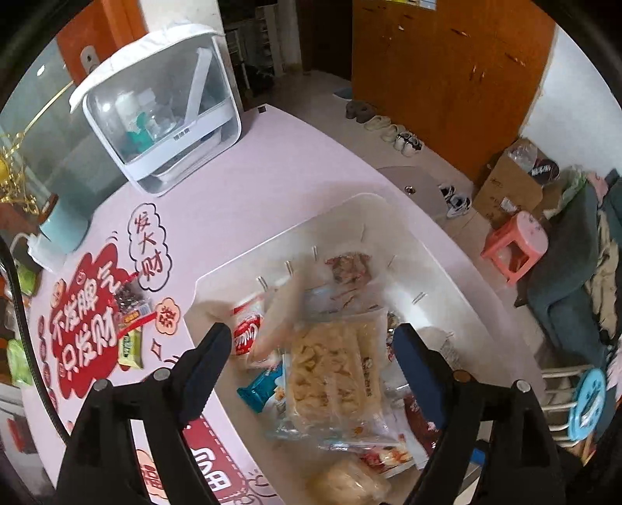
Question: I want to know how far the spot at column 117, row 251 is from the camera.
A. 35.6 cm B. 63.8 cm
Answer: A.

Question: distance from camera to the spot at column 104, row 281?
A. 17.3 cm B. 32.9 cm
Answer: B.

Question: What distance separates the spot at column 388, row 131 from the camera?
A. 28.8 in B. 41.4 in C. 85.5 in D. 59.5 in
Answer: D.

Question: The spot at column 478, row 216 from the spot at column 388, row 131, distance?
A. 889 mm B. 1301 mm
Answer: A.

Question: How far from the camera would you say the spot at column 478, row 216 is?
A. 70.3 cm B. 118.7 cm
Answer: B.

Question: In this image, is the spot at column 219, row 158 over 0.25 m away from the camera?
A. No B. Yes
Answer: B.

